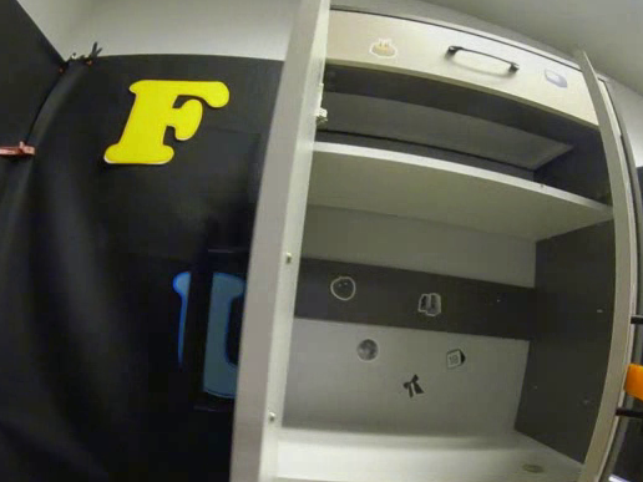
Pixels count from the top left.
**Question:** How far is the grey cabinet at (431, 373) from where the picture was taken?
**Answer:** Roughly 70.7 centimeters.

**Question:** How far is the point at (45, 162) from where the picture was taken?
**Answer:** Roughly 85.2 centimeters.

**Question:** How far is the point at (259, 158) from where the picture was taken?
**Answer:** Roughly 96.8 centimeters.

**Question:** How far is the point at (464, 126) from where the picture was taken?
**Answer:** Roughly 68.1 centimeters.

